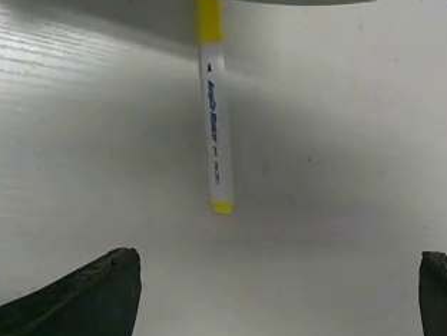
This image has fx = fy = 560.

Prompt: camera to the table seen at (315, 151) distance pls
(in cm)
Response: 35.7 centimetres, roughly.

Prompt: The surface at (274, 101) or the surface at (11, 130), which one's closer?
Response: Closer: the surface at (11, 130)

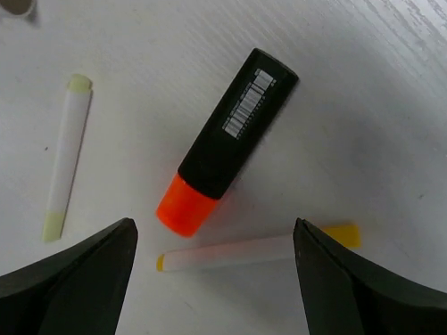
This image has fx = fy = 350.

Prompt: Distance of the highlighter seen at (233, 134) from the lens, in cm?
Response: Close to 16.7 centimetres.

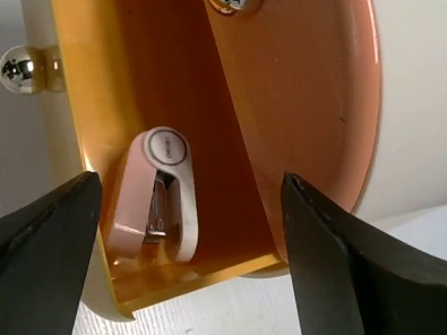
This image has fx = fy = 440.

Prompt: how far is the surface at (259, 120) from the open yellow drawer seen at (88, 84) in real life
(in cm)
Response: Around 11.2 centimetres.

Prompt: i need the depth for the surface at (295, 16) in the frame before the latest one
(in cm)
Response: 15.4 centimetres.

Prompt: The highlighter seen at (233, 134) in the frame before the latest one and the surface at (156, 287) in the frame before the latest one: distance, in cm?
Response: Estimated: 13.3 centimetres.

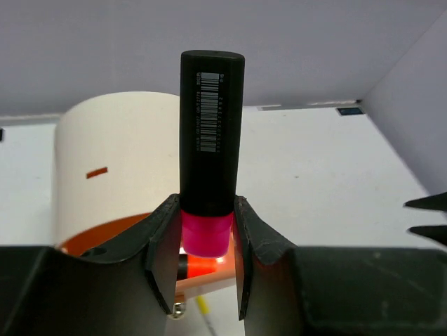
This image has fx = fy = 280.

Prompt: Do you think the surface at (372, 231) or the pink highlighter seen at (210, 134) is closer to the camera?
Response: Closer: the pink highlighter seen at (210, 134)

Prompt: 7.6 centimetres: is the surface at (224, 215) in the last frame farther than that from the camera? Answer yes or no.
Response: yes

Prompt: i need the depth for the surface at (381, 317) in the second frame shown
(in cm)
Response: Approximately 6.4 centimetres.

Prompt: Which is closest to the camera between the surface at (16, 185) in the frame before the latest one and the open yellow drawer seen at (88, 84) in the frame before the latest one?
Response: That's the open yellow drawer seen at (88, 84) in the frame before the latest one.

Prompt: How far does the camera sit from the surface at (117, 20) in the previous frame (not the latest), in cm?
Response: Its depth is about 25.7 centimetres.

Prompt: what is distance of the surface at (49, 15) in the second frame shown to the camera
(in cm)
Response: Somewhere near 19.3 centimetres.

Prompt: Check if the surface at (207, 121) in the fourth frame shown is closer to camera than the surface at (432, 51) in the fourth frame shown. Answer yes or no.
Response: yes

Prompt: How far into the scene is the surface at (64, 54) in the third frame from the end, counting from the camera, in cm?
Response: Estimated at 19.8 centimetres.

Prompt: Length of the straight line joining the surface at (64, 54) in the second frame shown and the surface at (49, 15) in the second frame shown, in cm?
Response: 2.1 centimetres

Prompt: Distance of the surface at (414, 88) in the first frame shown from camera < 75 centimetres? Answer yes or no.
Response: yes

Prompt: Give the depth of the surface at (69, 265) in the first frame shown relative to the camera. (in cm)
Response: That's 27.7 centimetres.

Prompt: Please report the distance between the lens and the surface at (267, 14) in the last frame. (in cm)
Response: About 56.7 centimetres from the camera.

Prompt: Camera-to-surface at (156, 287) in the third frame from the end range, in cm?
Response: Somewhere near 23.9 centimetres.

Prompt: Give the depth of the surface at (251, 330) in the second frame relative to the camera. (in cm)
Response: 22.4 centimetres.

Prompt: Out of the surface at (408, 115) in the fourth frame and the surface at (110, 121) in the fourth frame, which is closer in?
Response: The surface at (110, 121) in the fourth frame, I think.

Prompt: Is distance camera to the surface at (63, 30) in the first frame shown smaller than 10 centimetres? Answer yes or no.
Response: no

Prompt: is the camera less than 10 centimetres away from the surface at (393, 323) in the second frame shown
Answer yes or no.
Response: yes

